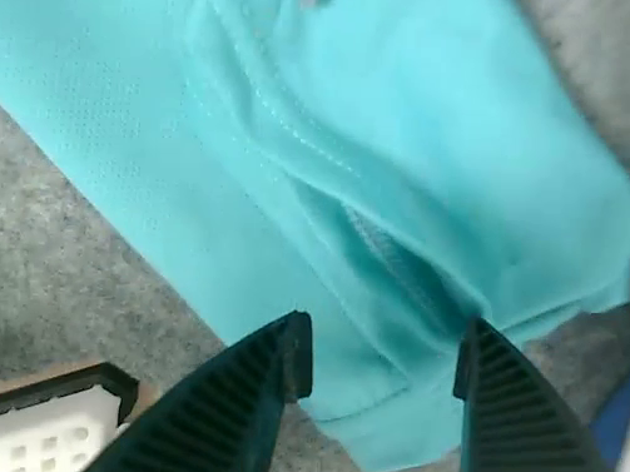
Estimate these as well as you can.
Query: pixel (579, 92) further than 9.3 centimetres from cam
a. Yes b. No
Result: a
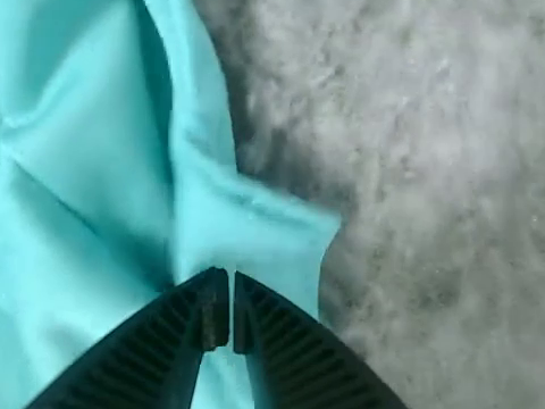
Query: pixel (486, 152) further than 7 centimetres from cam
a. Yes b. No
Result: a
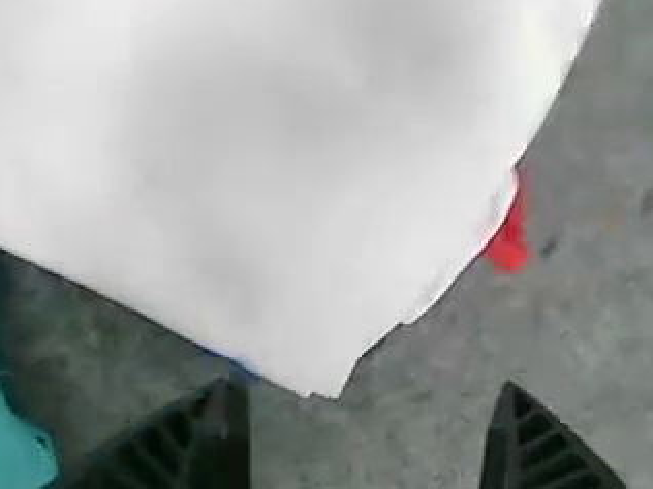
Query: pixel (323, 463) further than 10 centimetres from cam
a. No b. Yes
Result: b
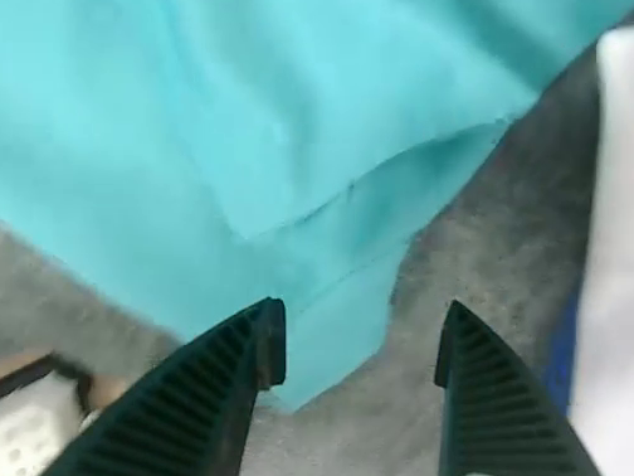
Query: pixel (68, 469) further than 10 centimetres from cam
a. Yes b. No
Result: b
